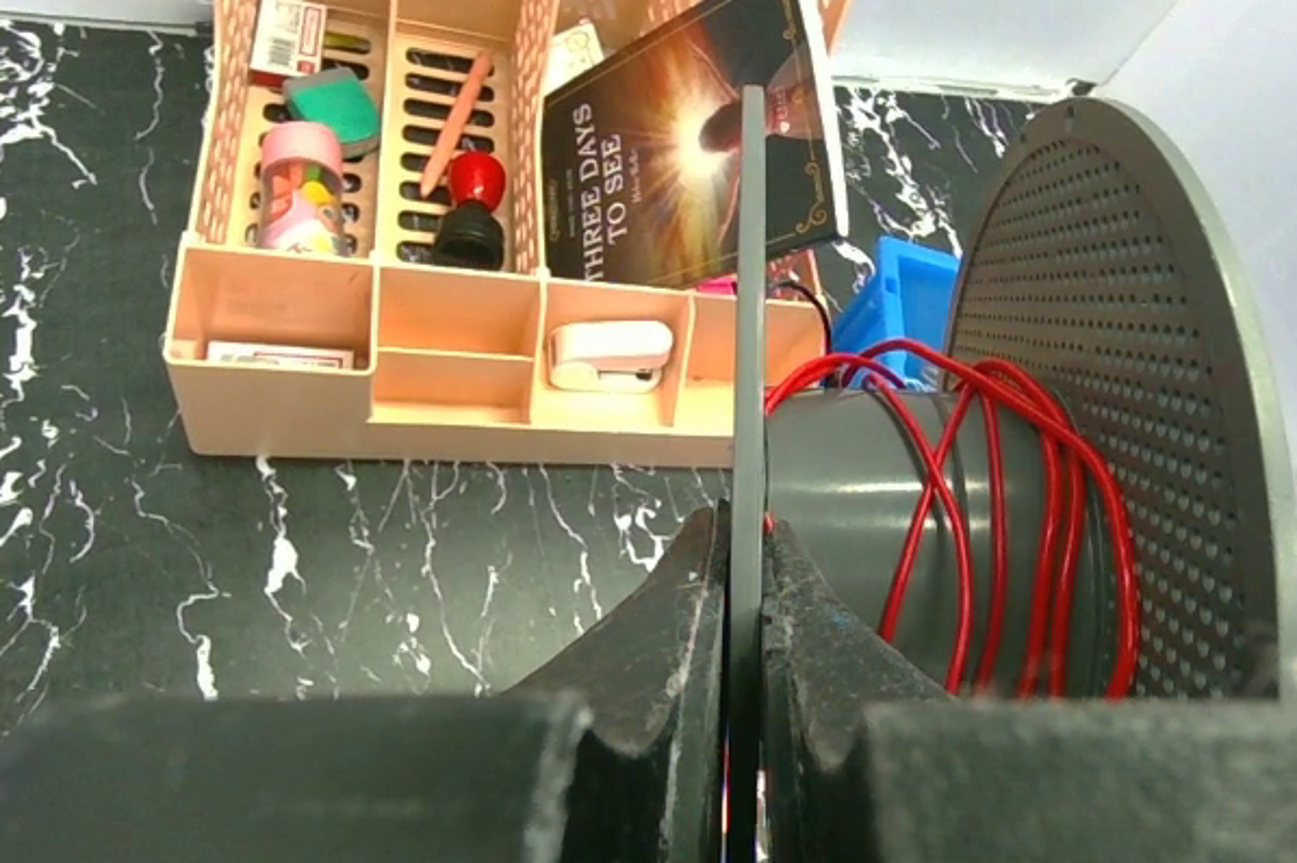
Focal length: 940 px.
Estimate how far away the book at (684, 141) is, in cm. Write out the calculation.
Physical size: about 14.5 cm
Edges: (665, 23), (706, 278)
Apparent size = sqrt((706 - 665)^2 + (278 - 23)^2) = 258 px
Distance = focal length * physical size / apparent size = 940 * 14.5 / 258 = 52.8 cm
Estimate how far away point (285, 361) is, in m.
0.484
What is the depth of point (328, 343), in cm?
49.6
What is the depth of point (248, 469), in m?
0.469
